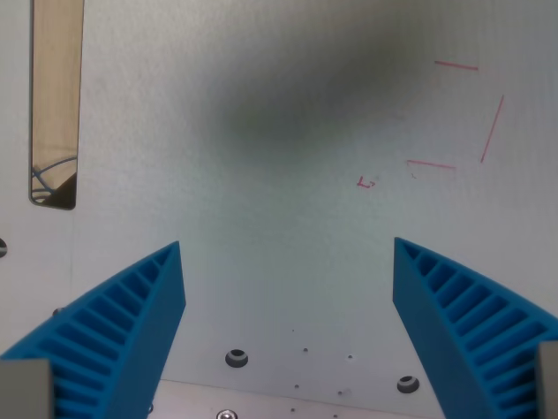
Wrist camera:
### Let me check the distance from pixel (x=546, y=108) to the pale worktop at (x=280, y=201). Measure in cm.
Approximately 18.5 centimeters

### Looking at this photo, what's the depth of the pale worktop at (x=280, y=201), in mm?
Approximately 378 millimeters

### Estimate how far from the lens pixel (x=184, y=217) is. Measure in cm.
Approximately 38.3 centimeters

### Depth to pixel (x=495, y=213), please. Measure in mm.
Approximately 382 millimeters

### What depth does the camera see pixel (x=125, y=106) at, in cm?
Approximately 35.2 centimeters

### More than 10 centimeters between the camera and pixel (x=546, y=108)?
Yes

